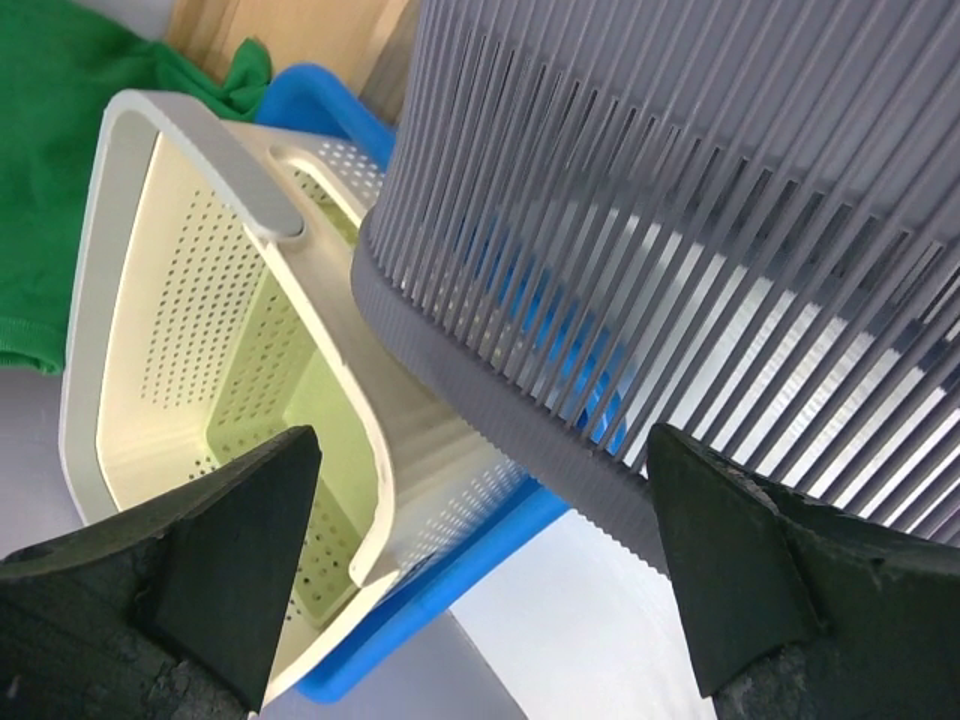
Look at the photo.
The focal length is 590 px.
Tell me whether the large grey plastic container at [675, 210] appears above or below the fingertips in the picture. above
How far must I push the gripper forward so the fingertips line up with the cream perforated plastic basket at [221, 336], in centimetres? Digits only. 25.0
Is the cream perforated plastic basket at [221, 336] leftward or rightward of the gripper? left
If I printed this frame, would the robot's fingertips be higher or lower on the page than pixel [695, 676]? higher
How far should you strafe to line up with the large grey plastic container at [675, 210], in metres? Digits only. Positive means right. +0.043
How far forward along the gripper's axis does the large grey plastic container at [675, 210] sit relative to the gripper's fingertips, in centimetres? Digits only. 2.5
